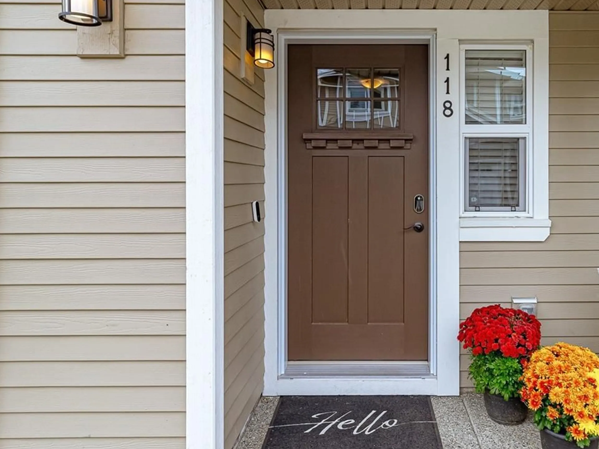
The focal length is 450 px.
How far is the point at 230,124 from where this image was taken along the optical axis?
2102mm

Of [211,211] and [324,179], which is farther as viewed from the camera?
[324,179]

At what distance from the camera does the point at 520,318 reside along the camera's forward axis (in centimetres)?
229

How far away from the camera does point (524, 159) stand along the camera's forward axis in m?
2.52

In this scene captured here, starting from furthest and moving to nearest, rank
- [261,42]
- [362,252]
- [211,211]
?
1. [362,252]
2. [261,42]
3. [211,211]

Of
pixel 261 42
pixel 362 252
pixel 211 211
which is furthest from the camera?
pixel 362 252

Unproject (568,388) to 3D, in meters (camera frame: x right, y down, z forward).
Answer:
(1.11, 0.68, 1.72)

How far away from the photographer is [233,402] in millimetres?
2220

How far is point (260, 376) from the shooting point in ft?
9.00

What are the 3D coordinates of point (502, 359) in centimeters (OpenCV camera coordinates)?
(104, 69, 219)

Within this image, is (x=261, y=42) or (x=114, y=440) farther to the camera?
(x=261, y=42)

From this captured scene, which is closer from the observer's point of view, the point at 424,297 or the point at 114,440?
the point at 114,440

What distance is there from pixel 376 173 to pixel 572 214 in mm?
1206

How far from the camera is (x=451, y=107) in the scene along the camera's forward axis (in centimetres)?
251

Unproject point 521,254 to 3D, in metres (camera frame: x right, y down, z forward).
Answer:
(1.32, 0.18, 2.50)

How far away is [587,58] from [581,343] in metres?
1.71

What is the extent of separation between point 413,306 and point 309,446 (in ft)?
3.32

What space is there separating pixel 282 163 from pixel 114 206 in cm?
108

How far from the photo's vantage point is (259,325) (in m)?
2.68

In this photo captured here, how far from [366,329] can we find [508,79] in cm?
178

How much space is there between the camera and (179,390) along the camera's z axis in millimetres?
1939

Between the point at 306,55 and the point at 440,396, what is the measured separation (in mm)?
2222

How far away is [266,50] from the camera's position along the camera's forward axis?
7.80 feet
